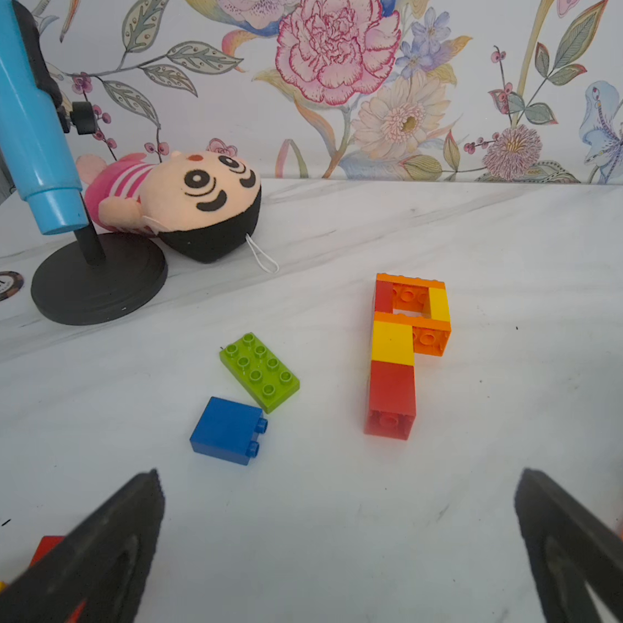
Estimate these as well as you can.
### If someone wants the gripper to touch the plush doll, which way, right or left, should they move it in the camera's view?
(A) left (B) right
(A) left

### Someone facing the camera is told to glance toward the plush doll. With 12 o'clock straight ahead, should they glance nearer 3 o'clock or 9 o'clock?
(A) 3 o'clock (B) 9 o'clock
(A) 3 o'clock

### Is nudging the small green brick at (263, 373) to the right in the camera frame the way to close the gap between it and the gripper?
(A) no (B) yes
(B) yes

